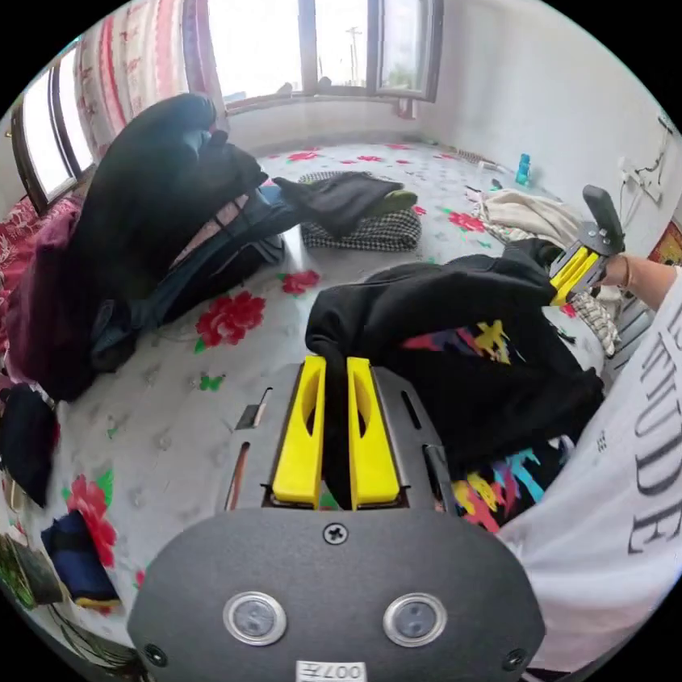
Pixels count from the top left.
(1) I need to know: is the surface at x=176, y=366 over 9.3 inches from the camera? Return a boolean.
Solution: True
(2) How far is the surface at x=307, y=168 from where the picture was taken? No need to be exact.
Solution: Roughly 111 centimeters.
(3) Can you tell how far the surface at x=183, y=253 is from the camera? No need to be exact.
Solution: Roughly 38 centimeters from the viewpoint.
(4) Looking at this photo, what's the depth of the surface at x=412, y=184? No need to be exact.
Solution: Its depth is about 96 centimeters.
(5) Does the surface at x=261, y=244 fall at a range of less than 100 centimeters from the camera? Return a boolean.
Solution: True
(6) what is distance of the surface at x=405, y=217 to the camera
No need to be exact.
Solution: About 56 centimeters from the camera.
